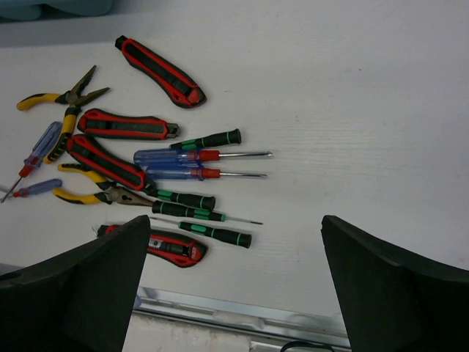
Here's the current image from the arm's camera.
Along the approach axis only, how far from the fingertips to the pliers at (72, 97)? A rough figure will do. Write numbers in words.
Twenty-nine centimetres
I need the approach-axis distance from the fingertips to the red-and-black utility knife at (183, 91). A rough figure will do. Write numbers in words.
Twenty-five centimetres
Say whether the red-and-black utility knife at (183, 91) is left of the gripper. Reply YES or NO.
YES
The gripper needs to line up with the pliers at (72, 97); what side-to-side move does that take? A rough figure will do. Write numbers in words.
Twenty-four centimetres left
